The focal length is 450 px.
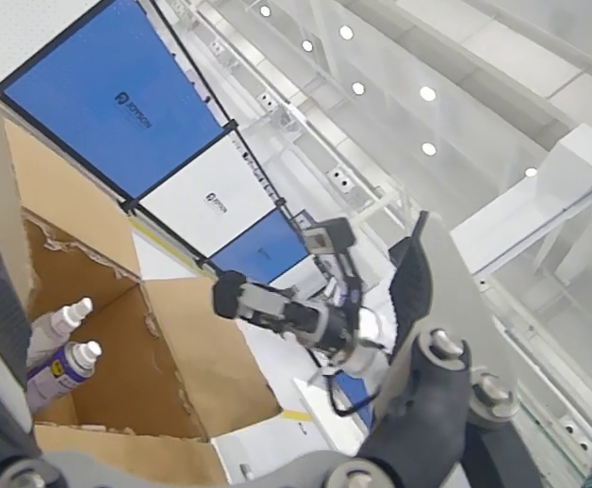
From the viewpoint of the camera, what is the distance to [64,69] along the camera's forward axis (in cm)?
235.8

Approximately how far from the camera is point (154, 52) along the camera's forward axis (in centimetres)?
263.5

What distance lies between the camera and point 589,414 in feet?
22.150

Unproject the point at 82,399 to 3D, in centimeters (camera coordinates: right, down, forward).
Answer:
(-28.7, 21.7, 58.8)

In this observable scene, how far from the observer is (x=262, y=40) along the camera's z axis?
24.191 ft

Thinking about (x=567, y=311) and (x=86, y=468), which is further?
(x=567, y=311)

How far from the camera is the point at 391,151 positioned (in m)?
7.517

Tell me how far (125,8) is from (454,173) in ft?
19.303

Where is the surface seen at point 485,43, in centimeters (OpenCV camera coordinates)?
(216.6, -230.4, 546.0)

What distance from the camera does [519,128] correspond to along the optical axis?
582.5 centimetres

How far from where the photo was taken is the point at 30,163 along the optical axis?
462 millimetres

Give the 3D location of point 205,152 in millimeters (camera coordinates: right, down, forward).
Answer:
(-730, -756, 3628)

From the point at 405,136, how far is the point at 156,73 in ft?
17.563

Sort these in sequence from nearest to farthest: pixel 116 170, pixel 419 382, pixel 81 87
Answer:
1. pixel 419 382
2. pixel 81 87
3. pixel 116 170

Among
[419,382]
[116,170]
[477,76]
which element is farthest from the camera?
[477,76]

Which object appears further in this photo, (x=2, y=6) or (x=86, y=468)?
(x=2, y=6)

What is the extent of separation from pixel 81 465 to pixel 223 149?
149.74 inches

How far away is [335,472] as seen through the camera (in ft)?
0.226

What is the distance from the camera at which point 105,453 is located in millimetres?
330

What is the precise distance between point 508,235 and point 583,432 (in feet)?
9.583

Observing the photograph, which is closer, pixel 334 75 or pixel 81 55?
pixel 81 55

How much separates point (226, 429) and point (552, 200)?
5.772 m

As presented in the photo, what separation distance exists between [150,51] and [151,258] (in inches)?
65.00
